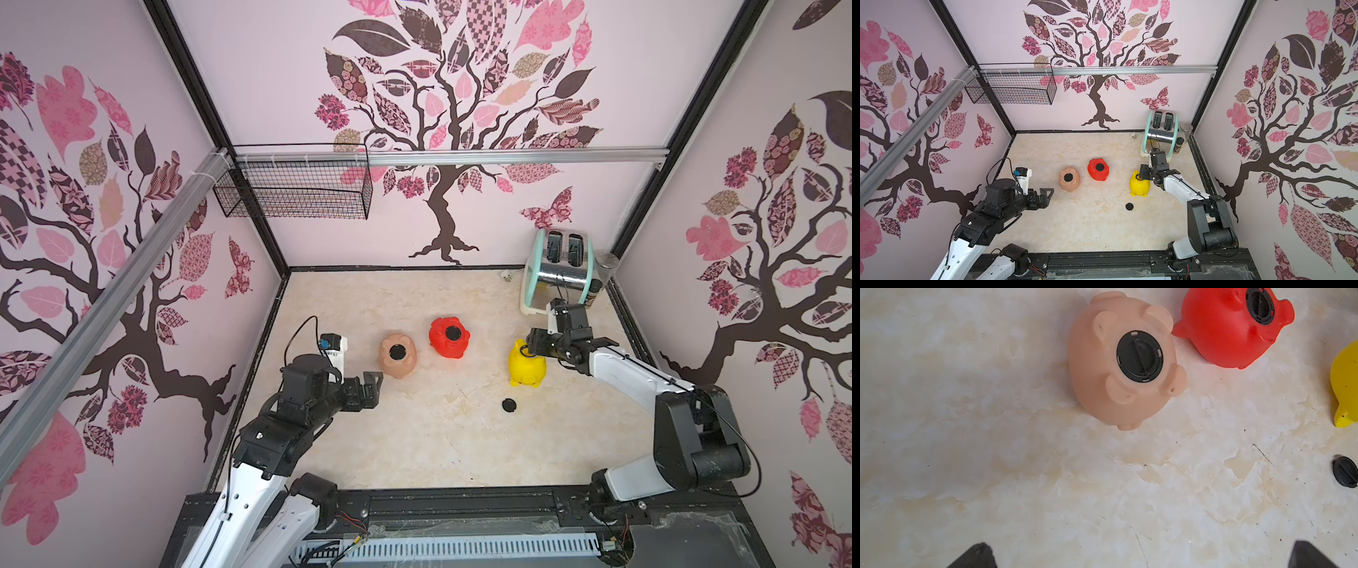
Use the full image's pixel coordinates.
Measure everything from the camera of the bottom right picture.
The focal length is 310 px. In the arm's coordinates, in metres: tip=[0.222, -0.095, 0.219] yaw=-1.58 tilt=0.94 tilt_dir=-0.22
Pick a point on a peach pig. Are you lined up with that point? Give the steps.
Peach pig: pixel (1124, 363)
Where the gripper would land if lowered vertically: (1075, 550)
Gap right in the picture ~ 0.019 m
Gap up in the picture ~ 0.134 m
Picture right, in the arm's axes = (cos(yaw), sin(yaw)) = (cos(-1.58), sin(-1.58)) = (-0.009, -1.000)
Picture up, in the arm's axes = (-sin(yaw), cos(yaw)) = (1.000, -0.009)
Move = gap right * picture right + gap up * picture up = 0.019 * (-0.009, -1.000) + 0.134 * (1.000, -0.009) = (0.134, -0.020) m
Goal = tip + move = (0.222, -0.095) + (0.134, -0.020) = (0.356, -0.115) m
Distance to move = sqrt(0.134**2 + (-0.020)**2) = 0.135 m
Lined up (within 0.02 m)? 0.135 >= 0.02, so no
